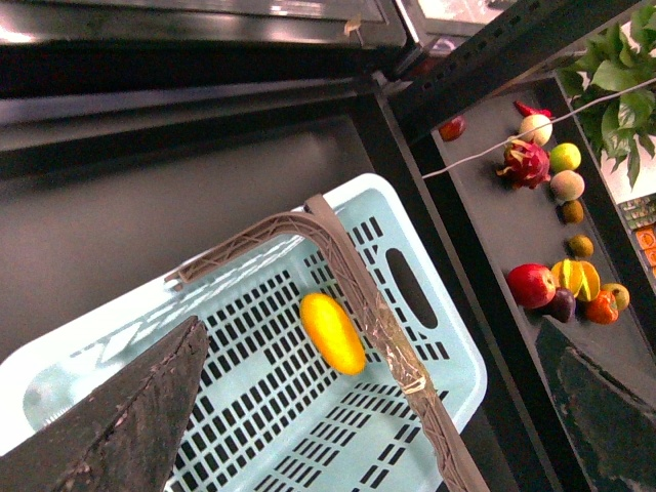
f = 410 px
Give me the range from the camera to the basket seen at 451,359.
Around 49.6 cm
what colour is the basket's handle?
Brown
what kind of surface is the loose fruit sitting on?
A dark grey, flat surface
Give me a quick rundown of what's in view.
A pale plastic basket with a brown handle sits in the middle, holding a single yellow-orange fruit. To the right there's an assortment of colourful fruit on a dark surface, with green leaves near the top corner. Two dark gripper fingers show at the lower edges.
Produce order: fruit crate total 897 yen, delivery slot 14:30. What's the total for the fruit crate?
The fruit crate total is 897 yen.
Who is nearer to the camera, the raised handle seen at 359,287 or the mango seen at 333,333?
The raised handle
